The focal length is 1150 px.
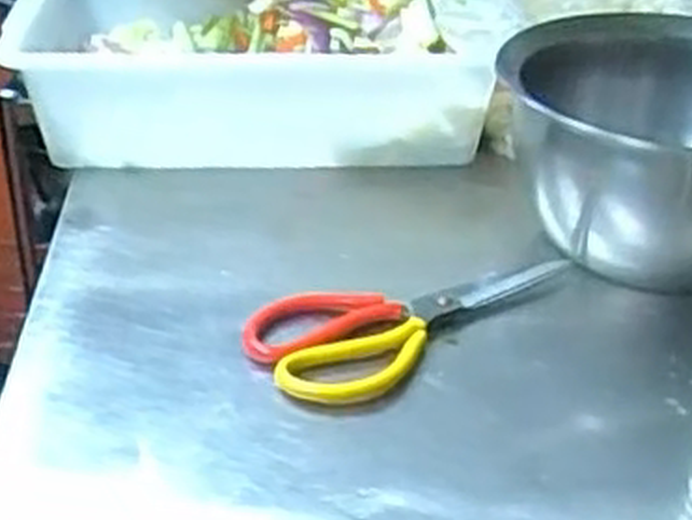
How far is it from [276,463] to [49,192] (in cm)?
144.1

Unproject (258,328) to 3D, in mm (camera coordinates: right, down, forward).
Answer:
(-60, 47, 779)

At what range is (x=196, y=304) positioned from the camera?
82.1 centimetres

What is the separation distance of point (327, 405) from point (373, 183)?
1.072 ft

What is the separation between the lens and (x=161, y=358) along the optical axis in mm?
758

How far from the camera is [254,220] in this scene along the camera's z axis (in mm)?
953

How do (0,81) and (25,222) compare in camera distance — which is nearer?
(0,81)

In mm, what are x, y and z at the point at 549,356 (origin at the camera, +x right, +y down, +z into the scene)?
(138, 66, 779)

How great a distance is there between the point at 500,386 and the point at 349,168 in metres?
0.319

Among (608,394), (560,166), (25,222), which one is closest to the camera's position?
(608,394)

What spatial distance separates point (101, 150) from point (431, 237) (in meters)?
0.296

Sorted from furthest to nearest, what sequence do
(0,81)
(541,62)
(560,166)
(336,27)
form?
(0,81), (336,27), (541,62), (560,166)

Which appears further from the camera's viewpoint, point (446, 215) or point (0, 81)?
point (0, 81)

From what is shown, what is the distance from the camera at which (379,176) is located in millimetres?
1005

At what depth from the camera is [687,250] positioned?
0.812m

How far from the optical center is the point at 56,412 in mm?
705

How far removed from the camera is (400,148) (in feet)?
3.297

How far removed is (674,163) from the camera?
0.761 m

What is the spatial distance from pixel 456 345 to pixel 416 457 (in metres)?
0.115

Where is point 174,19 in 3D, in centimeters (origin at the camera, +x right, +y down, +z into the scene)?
(-18.0, -25.2, 120.9)

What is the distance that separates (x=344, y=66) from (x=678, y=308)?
1.132 ft

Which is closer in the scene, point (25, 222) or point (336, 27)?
point (336, 27)

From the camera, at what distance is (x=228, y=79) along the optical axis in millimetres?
988
